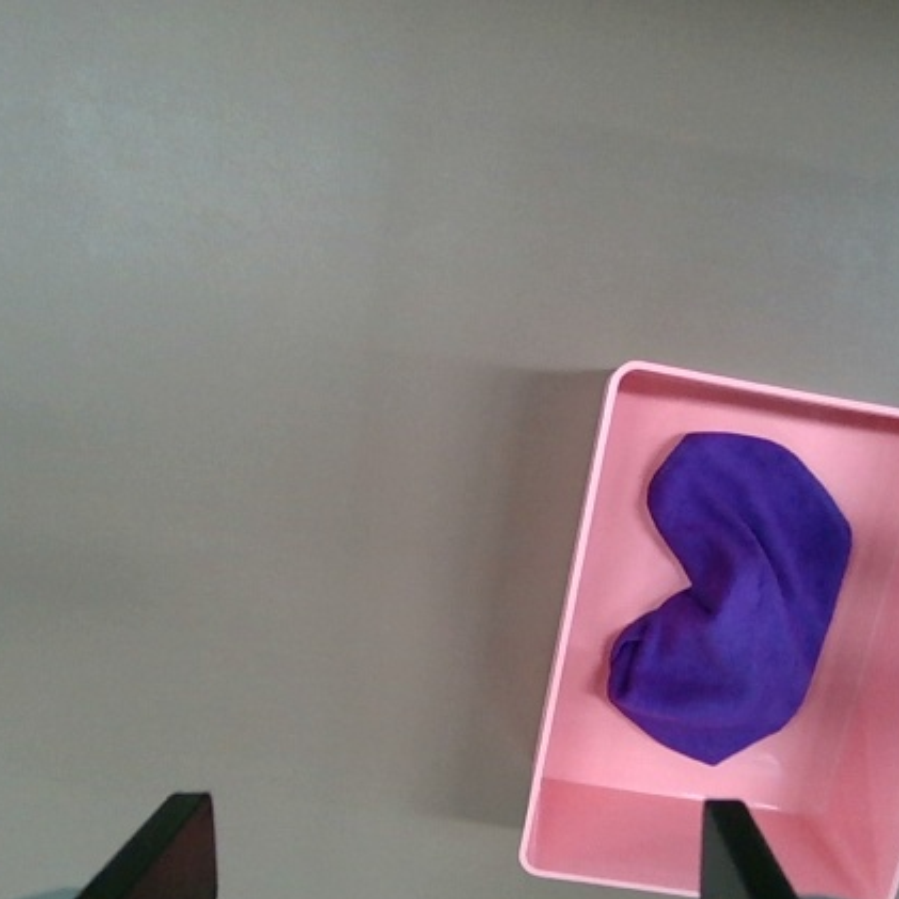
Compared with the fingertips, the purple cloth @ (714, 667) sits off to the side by 0.142 m to the right.
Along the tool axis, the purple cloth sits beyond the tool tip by 0.376 m.
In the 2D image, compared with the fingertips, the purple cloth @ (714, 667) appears higher.
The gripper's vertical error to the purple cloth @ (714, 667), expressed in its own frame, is 0.085 m down.
